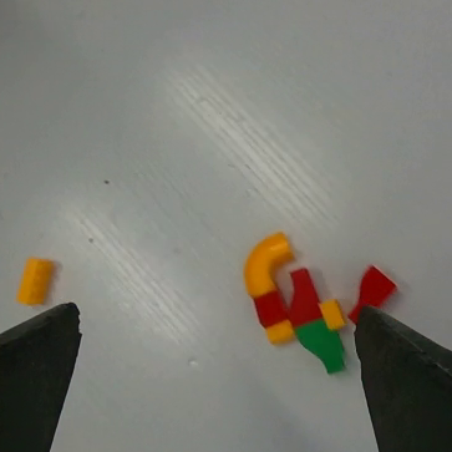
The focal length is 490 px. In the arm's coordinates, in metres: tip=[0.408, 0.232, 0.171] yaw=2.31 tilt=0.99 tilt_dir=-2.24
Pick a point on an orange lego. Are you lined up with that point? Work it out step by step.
Orange lego: pixel (36, 280)
Where the gripper would land, going straight down: (285, 309)
Error right in the image ≈ -0.171 m
Error up in the image ≈ 0.018 m
Image right, in the arm's axes = (cos(yaw), sin(yaw)) = (cos(2.31), sin(2.31)) = (-0.674, 0.739)
Image up, in the arm's axes = (-sin(yaw), cos(yaw)) = (-0.739, -0.674)
Move = error right · image right + error up · image up = -0.171 · (-0.674, 0.739) + 0.018 · (-0.739, -0.674) = (0.102, -0.139) m
Goal = tip + move = (0.408, 0.232) + (0.102, -0.139) = (0.510, 0.093) m
Distance to move = √(0.102² + (-0.139)²) = 0.172 m
Lined up (within 0.02 m)? 0.172 ≥ 0.02, so no
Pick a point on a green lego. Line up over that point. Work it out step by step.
Green lego: pixel (324, 343)
Where the gripper would land, going straight down: (285, 309)
Error right in the image ≈ 0.021 m
Error up in the image ≈ -0.020 m
Image right, in the arm's axes = (cos(yaw), sin(yaw)) = (cos(2.31), sin(2.31)) = (-0.674, 0.739)
Image up, in the arm's axes = (-sin(yaw), cos(yaw)) = (-0.739, -0.674)
Move = error right · image right + error up · image up = 0.021 · (-0.674, 0.739) + (-0.020) · (-0.739, -0.674) = (0.001, 0.029) m
Goal = tip + move = (0.408, 0.232) + (0.001, 0.029) = (0.409, 0.261) m
Distance to move = √(0.001² + 0.029²) = 0.029 m
Lined up before the move (within 0.02 m)? 0.029 ≥ 0.02, so no
